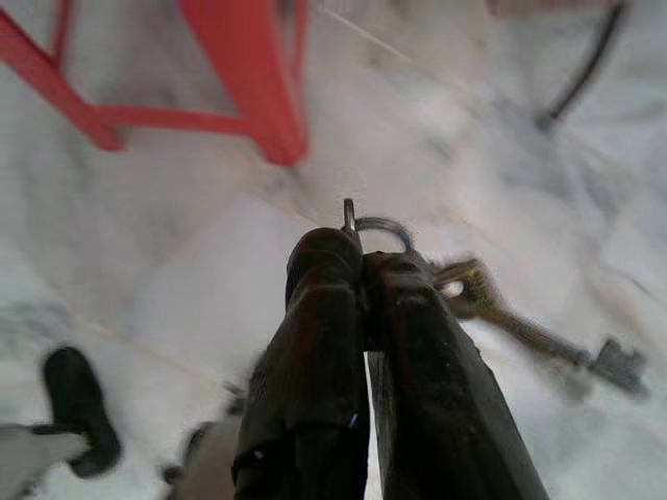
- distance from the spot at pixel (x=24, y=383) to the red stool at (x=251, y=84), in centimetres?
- 56.1 cm.
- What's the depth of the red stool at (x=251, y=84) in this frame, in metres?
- 0.431 m.
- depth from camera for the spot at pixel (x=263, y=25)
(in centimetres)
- 35.5 cm.
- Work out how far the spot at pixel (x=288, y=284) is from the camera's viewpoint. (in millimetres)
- 86 mm.
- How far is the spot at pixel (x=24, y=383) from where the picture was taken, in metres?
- 0.626 m.
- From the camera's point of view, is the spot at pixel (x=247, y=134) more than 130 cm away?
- No.
